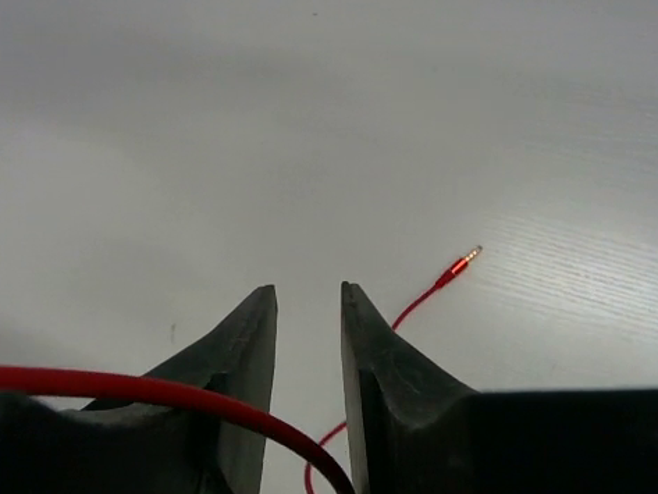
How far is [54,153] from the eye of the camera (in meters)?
0.455

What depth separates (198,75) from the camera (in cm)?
44.3

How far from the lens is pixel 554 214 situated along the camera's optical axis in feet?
1.143

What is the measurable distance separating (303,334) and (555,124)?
8.60 inches

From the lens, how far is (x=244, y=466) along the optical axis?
10.3cm

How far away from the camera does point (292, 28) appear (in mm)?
435

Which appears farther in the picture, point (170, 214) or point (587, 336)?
point (170, 214)

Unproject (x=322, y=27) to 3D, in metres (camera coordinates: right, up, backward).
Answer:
(-0.006, 0.174, -0.428)

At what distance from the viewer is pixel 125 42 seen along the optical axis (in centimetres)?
47.1

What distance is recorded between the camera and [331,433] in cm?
34.2

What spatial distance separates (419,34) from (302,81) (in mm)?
95

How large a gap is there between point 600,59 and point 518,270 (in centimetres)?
16.0

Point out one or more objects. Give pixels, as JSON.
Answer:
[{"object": "thin red cable", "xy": [157, 387]}]

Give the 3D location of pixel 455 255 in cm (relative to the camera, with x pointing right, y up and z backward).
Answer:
(8.2, -0.5, -35.6)

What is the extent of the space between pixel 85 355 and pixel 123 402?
1.178 feet

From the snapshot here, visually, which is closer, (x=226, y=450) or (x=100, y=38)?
(x=226, y=450)

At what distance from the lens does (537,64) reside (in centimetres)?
37.8

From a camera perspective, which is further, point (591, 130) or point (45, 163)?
point (45, 163)
